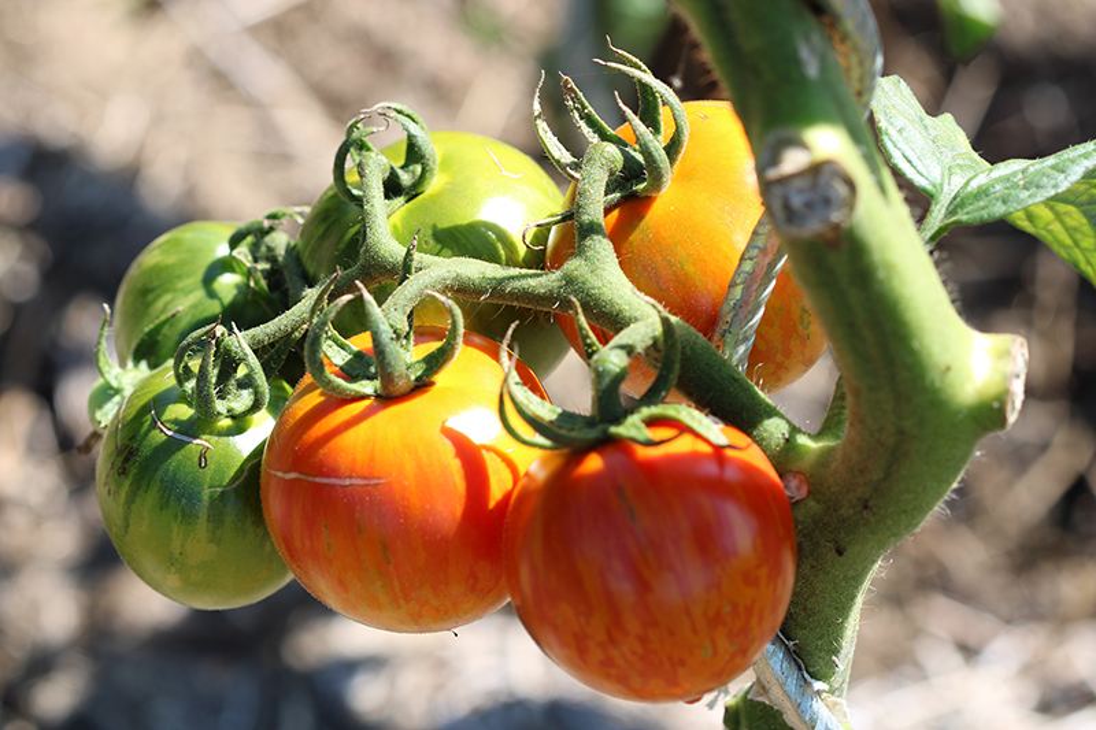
> please estimate depth for the point at x=854, y=354
Roughly is fine. Write numbers in words.
fifteen centimetres
> depth from camera for the green unripe tomato at x=454, y=228
Roughly is fine. Write numbers in words.
twenty-two centimetres
> What is the depth value of the tomato leaf at x=922, y=141? Roughly is fine. Write numbers in words.
twenty-one centimetres
> How far away does the point at x=421, y=215 sit from the point where this was shot? Roughly is fine. Write numbers in words.
twenty-two centimetres
> I'd like the distance from the camera to the tomato calyx at x=608, y=392. Roughly is fine. Write numbers in words.
sixteen centimetres
> depth from camera for the tomato cluster
Roughly is fine. Write numbers in words.
eighteen centimetres
> What is the distance between the camera and the ripening tomato at x=397, y=495? Roughly is fine. Write numbers in words.
eighteen centimetres
> Where along the depth axis is the point at x=584, y=533, counting from the camera? Roughly is fine. Write numbers in words.
sixteen centimetres
